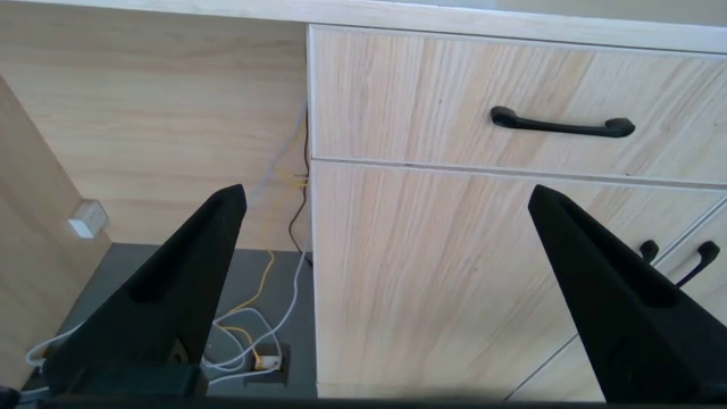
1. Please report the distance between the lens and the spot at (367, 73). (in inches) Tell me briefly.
Its depth is about 10.8 in.
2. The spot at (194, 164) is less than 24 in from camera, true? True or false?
False.
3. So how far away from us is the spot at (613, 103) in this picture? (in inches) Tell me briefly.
The depth is 11.2 in.
